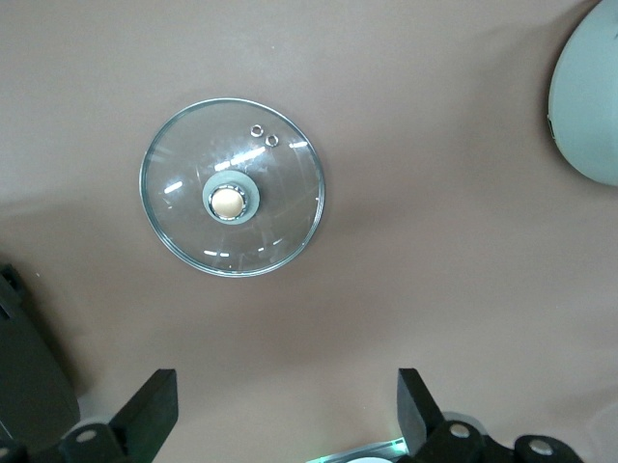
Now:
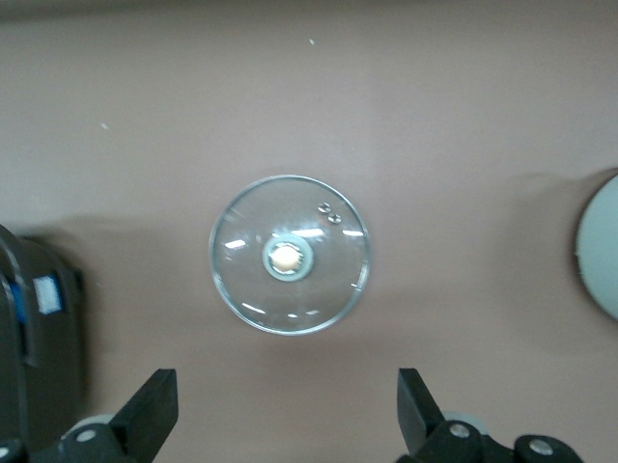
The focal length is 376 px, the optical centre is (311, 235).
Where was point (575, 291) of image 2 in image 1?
[550, 158]
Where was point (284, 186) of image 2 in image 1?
[204, 115]
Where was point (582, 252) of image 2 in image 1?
[556, 113]
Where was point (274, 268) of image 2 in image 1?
[220, 216]
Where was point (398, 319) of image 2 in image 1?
[367, 231]
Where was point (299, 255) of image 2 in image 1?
[242, 194]
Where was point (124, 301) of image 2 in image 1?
[73, 284]
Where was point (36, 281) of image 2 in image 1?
out of view
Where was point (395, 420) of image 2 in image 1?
[383, 325]
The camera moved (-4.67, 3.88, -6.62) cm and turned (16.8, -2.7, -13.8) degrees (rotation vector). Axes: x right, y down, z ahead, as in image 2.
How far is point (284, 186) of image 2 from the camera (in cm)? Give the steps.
Same point in image 1: (204, 115)
Lens distortion: small
Corrected for the turn = (204, 115) rotated by (-16.8, 2.7, 13.8) degrees = (245, 210)
Parallax in x = 245 - 284 = -39 px
Pixels from centre = 245 - 311 = -66 px
Depth = (focal length × move right - pixels from centre × move ahead) / parallax = (376 × (-4.67) - (-66) × (-6.62)) / (-39) = (-1755.92 - 436.92) / (-39) = -2192.84 / (-39) = 56.2 cm
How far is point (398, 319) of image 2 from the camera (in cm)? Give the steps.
Same point in image 1: (367, 231)
Lens distortion: small
Corrected for the turn = (367, 231) rotated by (-16.8, 2.7, 13.8) degrees = (374, 360)
Parallax in y = 360 - 319 = 41 px
Pixels from centre = 360 - 235 = 125 px
Depth = (focal length × move down - pixels from centre × move ahead) / parallax = (376 × 3.88 - 125 × (-6.62)) / 41 = (1458.88 - (-827.5)) / 41 = 2286.38 / 41 = 55.8 cm
